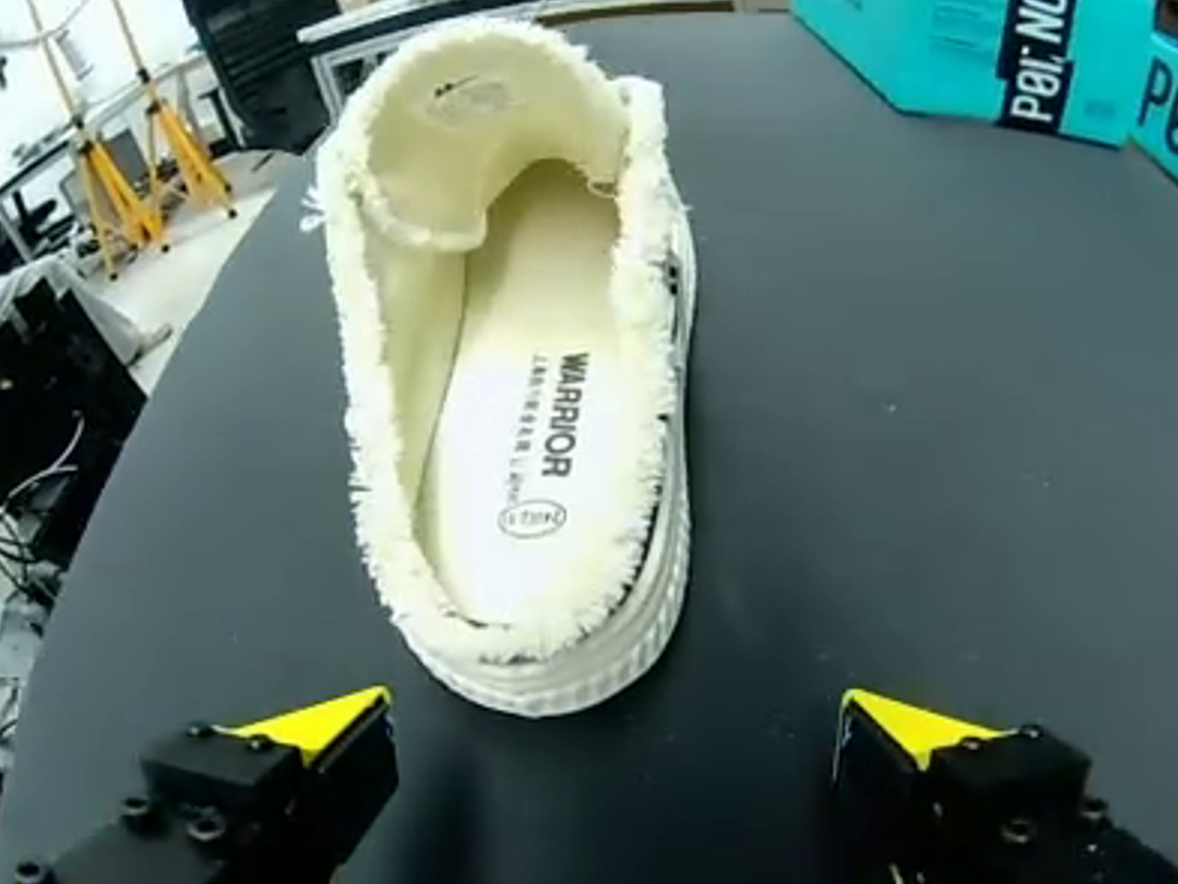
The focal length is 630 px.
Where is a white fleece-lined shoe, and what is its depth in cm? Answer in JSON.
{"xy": [511, 241], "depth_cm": 20.7}
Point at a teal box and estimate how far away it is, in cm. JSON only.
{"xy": [963, 22], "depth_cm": 29.3}
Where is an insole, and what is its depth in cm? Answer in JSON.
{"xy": [523, 495], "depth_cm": 15.9}
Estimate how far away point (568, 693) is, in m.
0.136
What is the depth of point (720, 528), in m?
0.178
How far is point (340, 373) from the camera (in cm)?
24.3
